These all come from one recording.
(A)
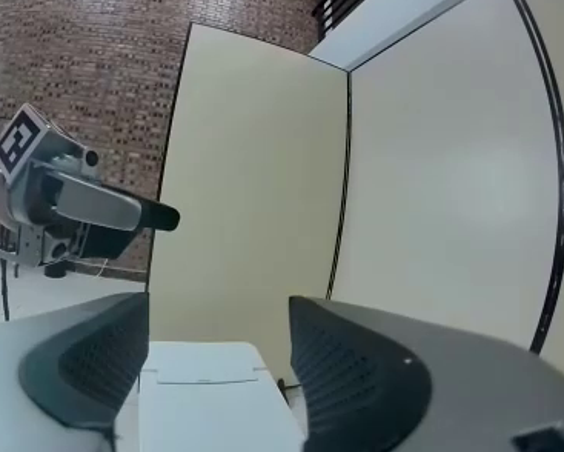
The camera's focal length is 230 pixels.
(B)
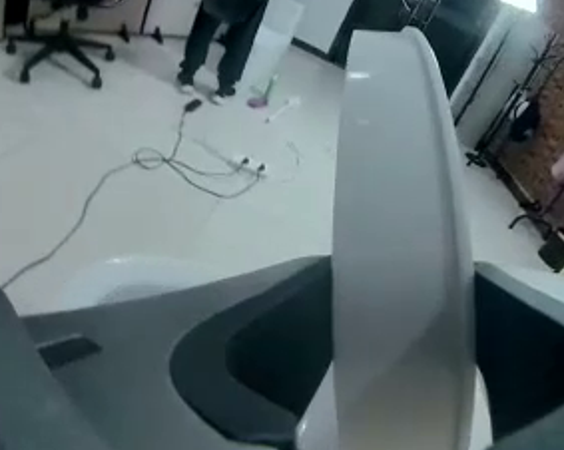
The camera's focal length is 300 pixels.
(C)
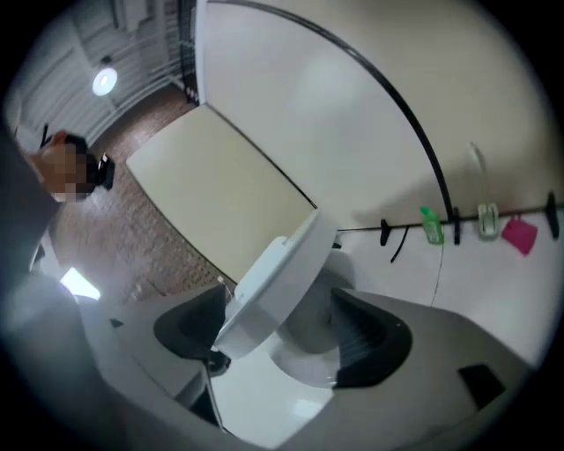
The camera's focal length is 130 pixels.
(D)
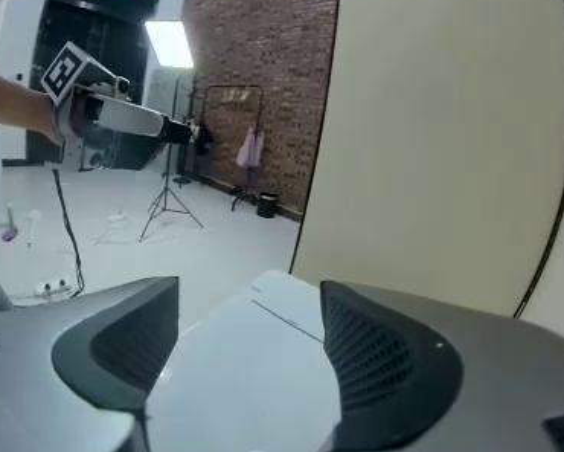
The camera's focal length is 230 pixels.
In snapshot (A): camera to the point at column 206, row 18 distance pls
Looks like 77.5 in.
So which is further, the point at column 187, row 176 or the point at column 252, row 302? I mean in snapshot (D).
The point at column 187, row 176 is further away.
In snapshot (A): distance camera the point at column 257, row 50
About 34.4 in.
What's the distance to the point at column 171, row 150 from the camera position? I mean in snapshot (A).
Maybe 30.6 in.
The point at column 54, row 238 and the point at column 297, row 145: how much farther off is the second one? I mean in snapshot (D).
Looks like 48.8 in.
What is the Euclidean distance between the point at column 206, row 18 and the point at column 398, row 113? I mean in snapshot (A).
Approximately 103.2 in.
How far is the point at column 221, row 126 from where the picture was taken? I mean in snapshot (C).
Its depth is about 36.4 in.
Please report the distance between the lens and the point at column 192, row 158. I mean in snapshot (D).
It's 130.6 in away.
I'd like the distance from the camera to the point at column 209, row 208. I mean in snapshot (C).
33.8 in, roughly.
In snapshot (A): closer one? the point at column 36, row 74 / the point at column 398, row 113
It's the point at column 398, row 113.
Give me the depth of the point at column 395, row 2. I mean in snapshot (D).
That's 20.6 in.
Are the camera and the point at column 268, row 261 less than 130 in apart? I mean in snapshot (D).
yes
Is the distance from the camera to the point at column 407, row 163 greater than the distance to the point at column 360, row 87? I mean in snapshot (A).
no
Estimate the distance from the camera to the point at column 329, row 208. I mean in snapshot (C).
I'd estimate 40.1 in.
